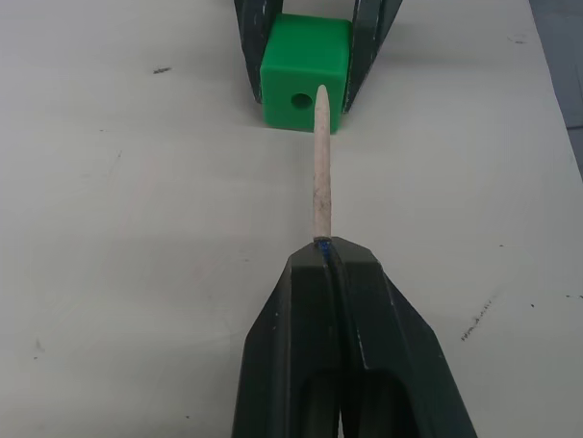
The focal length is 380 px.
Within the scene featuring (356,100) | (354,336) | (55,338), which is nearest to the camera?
(354,336)

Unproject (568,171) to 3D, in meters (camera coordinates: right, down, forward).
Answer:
(0.107, -0.018, 0.144)

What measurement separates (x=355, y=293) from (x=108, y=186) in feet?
0.367

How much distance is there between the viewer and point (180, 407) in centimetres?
10.4

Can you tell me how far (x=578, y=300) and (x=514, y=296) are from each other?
21 millimetres

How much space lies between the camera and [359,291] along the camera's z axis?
0.067m

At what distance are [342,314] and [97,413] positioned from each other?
0.273 feet

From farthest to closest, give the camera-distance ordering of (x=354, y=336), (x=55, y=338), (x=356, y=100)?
(x=356, y=100), (x=55, y=338), (x=354, y=336)

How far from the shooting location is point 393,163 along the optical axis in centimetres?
14.5

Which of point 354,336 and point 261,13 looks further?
point 261,13

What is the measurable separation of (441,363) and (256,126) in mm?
118

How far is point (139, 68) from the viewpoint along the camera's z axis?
0.169 metres

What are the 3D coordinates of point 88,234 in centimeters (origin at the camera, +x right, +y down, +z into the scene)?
(-7.1, 0.5, 13.1)

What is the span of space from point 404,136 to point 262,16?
0.071m

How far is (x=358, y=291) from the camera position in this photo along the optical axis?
0.067 m

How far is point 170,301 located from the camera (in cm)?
11.9

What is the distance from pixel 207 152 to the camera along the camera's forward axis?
0.148 m

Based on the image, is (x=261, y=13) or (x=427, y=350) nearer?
(x=427, y=350)

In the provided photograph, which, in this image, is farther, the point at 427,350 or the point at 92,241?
the point at 92,241

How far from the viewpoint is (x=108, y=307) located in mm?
118

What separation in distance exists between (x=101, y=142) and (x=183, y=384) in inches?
3.93

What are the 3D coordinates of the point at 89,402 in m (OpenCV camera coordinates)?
(-0.057, 0.052, 0.105)

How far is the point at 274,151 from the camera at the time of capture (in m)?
0.148
